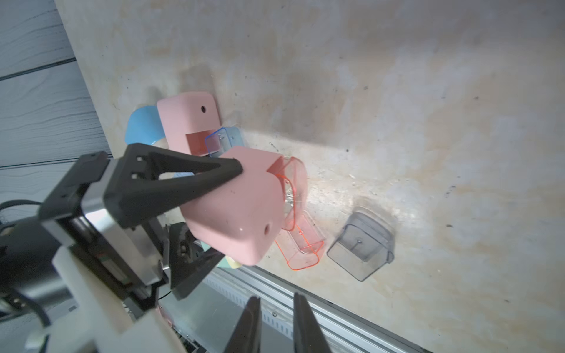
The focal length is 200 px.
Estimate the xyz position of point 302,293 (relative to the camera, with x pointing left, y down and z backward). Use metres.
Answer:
(-0.043, 0.173, -0.348)

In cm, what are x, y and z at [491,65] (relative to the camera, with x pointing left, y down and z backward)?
(-15.1, -8.1, -14.0)

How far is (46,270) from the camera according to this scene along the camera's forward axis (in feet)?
0.35

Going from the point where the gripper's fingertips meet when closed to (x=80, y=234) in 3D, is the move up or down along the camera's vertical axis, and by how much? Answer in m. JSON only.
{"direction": "up", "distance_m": 0.028}

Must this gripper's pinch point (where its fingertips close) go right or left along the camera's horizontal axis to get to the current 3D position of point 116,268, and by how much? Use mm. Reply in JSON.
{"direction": "left", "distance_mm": 97}

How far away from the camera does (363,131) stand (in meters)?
0.20

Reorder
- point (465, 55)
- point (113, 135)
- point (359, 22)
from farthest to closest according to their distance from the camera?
point (113, 135) > point (359, 22) > point (465, 55)

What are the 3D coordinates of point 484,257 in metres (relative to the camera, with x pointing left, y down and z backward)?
(-0.193, 0.060, -0.184)

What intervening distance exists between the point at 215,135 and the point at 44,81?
0.51m

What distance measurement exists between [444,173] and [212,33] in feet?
0.97

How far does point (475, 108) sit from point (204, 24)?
0.30m

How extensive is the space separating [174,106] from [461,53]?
0.29 metres

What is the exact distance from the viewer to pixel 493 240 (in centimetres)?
17.6

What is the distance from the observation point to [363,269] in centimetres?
25.8

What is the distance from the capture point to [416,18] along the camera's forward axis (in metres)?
0.15

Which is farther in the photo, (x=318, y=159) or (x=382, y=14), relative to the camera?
(x=318, y=159)

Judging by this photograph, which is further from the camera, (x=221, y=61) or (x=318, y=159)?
(x=221, y=61)

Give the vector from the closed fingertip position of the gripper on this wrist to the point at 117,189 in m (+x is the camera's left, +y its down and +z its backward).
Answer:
(0.083, -0.050, -0.006)

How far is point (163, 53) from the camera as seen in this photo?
0.31 meters

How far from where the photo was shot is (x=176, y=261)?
5.80 inches

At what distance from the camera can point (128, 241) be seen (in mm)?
112

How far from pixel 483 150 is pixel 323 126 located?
5.27 inches

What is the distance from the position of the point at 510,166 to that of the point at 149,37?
462 mm

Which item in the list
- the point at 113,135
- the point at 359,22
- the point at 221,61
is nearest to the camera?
the point at 359,22

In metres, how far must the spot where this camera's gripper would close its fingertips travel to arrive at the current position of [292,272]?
0.26

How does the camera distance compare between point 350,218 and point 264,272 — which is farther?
point 264,272

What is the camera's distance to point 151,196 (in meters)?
0.11
